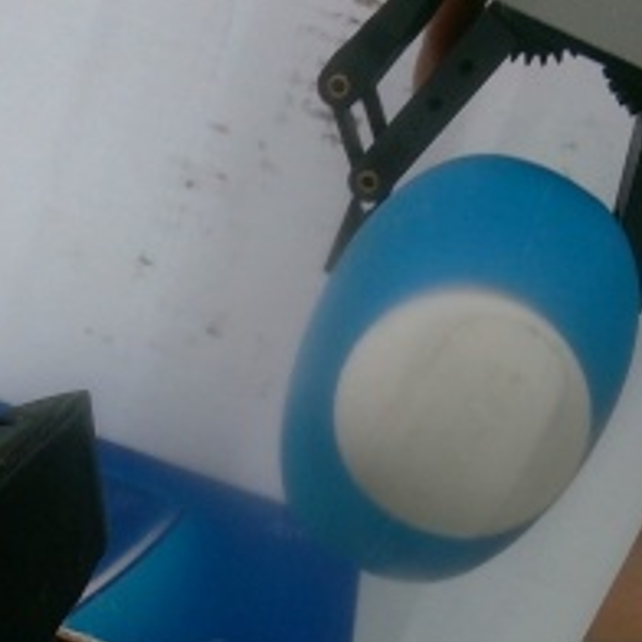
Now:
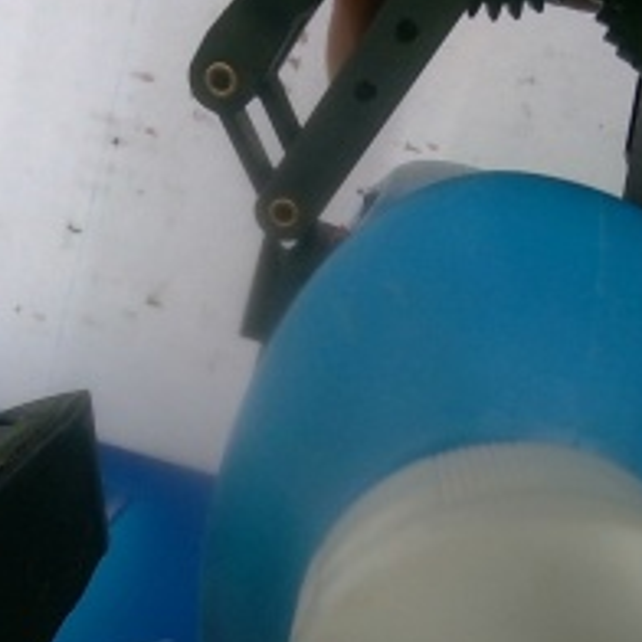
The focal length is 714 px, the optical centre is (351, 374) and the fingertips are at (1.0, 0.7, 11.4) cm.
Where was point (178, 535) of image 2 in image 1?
[225, 544]
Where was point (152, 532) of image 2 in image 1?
[200, 541]
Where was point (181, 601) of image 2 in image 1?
[231, 603]
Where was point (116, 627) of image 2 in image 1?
[175, 624]
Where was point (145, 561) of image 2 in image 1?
[198, 568]
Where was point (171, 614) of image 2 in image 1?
[223, 614]
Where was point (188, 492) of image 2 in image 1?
[235, 509]
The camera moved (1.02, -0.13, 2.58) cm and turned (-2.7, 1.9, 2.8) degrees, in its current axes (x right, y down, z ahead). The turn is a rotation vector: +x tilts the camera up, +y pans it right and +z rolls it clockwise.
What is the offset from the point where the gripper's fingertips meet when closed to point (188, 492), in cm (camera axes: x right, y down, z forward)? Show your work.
Same point in image 1: (235, 509)
Lens distortion: small
Without the rotation = (235, 509) rotated by (2.7, -1.9, -2.8) degrees = (218, 481)
Parallax in x = 218 − 188 = 30 px
Pixels from centre = 218 − 351 = -133 px
Depth = (focal length × move right − pixels from centre × move ahead) / parallax = (714 × 1.02 − (-133) × 2.58) / 30 = (728.28 − (-343.14)) / 30 = 1071.42 / 30 = 35.7 cm
Right of the camera = (x − centre x) × depth / focal length = (188 − 351) × 35.7 / 714 = -8.2 cm
Down from the camera = (y − centre y) × depth / focal length = (492 − 374) × 35.7 / 714 = 5.9 cm
From the fingertips = (right, down, depth) − fingertips = (-8.2, 5.9, 35.7) − (1.0, 0.7, 11.4) = (-9.2, 5.2, 24.3) cm
Would closing now pinch that exact spot? no
